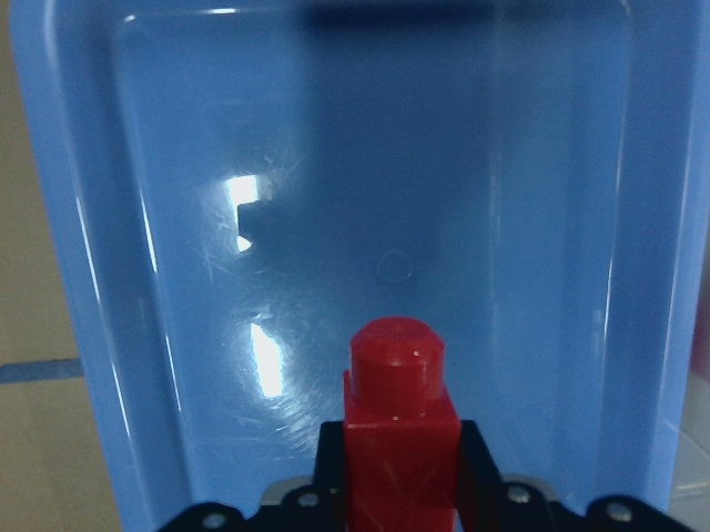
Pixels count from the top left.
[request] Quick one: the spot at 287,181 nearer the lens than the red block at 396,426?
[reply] No.
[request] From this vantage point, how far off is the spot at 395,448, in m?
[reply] 0.135 m.
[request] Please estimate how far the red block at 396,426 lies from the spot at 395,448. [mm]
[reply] 6 mm.
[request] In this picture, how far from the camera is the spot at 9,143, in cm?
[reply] 21.1 cm.
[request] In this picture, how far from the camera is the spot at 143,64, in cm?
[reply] 20.4 cm.
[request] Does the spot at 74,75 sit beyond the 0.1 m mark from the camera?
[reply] Yes.
